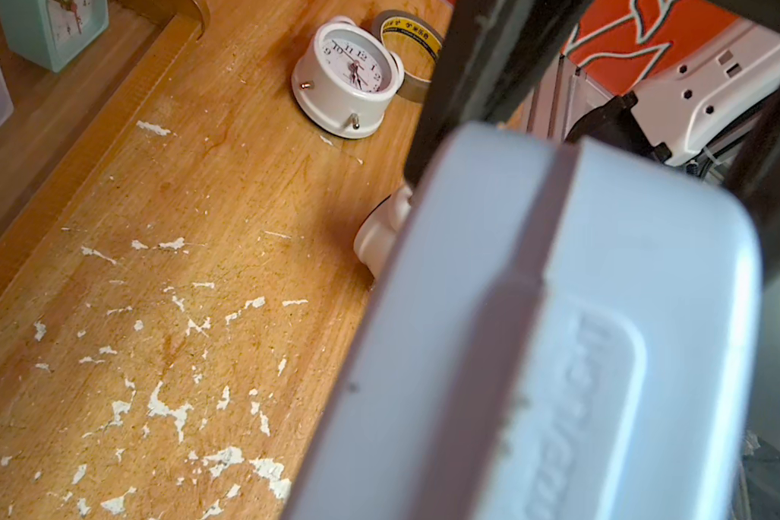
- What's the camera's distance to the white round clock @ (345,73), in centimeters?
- Roughly 43 centimeters
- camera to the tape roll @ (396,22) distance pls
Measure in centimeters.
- Roughly 54 centimeters
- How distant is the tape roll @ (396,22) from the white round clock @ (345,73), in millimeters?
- Roughly 149 millimeters
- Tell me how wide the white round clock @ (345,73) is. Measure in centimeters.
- Roughly 8 centimeters
